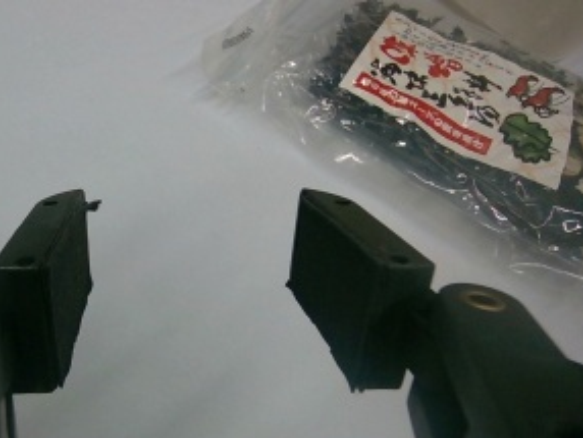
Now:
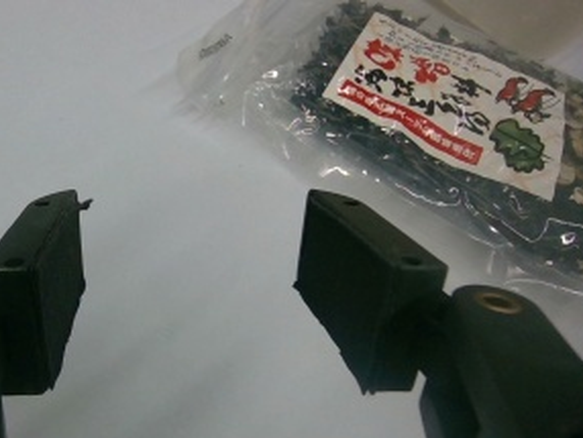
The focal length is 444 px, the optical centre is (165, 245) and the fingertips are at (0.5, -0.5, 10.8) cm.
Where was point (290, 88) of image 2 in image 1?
[308, 78]
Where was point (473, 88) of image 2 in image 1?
[485, 84]
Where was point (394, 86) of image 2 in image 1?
[408, 79]
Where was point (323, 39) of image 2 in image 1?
[340, 34]
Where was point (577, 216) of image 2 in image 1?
[580, 205]
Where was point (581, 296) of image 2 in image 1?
out of view
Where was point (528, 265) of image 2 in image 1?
[533, 250]
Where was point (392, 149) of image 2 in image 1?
[404, 137]
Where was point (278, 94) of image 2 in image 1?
[297, 83]
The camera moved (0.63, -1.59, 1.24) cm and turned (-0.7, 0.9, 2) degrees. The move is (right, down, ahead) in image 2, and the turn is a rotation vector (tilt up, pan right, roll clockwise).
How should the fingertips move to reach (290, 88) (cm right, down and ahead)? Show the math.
In image 1: (308, 78)
Lens distortion: small
Without the rotation = (308, 78) rotated by (0.7, -0.9, -2) degrees = (295, 68)
Parallax in y = 68 - 88 = -20 px
Pixels from centre = 68 - 245 = -177 px
Depth = (focal length · move down - pixels from centre · move ahead) / parallax = (444 · (-1.59) - (-177) · 1.24) / (-20) = (-705.96 - (-219.48)) / (-20) = -486.48 / (-20) = 24.3 cm
Right of the camera = (x - centre x) · depth / focal length = (290 - 165) · 24.3 / 444 = 6.8 cm
Down from the camera = (y - centre y) · depth / focal length = (88 - 245) · 24.3 / 444 = -8.6 cm
From the fingertips = (right, down, depth) - fingertips = (6.8, -8.6, 24.3) - (0.5, -0.5, 10.8) = (6.3, -8.1, 13.5) cm
Between the fingers? no
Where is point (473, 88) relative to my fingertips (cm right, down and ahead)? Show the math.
In image 1: (485, 84)
Lens distortion: small
Without the rotation = (485, 84) rotated by (0.7, -0.9, -2) degrees = (470, 69)
Parallax in y = 69 - 88 = -19 px
Pixels from centre = 69 - 245 = -176 px
Depth = (focal length · move down - pixels from centre · move ahead) / parallax = (444 · (-1.59) - (-176) · 1.24) / (-19) = (-705.96 - (-218.24)) / (-19) = -487.72 / (-19) = 25.7 cm
Right of the camera ≈ 18.1 cm
Down from the camera ≈ -9.2 cm
From the fingertips = (right, down, depth) - fingertips = (18.1, -9.2, 25.7) - (0.5, -0.5, 10.8) = (17.6, -8.7, 14.9) cm
Between the fingers? no
